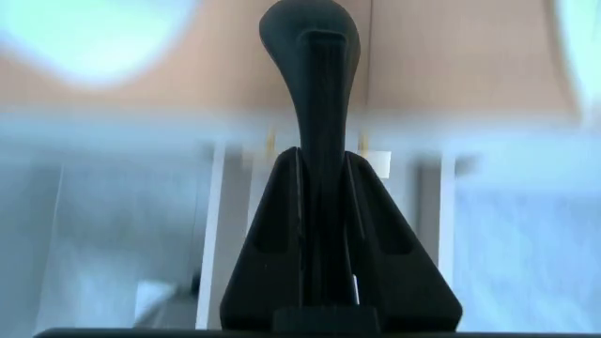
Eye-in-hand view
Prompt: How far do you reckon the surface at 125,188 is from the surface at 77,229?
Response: 243mm

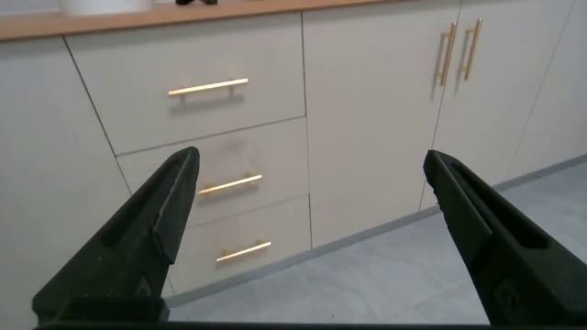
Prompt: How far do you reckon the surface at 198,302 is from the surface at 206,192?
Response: 385mm

